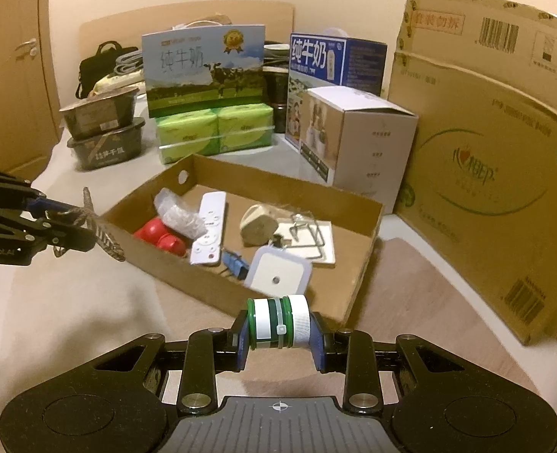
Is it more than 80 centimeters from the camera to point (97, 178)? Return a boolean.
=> False
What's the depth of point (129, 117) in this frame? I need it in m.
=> Maybe 0.58 meters.
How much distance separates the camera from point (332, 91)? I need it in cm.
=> The camera is 40 centimeters from point (332, 91).
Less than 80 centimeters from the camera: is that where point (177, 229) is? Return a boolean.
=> True
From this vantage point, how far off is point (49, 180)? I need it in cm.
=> Roughly 56 centimeters.
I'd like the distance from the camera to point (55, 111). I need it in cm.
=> 123 centimeters from the camera.
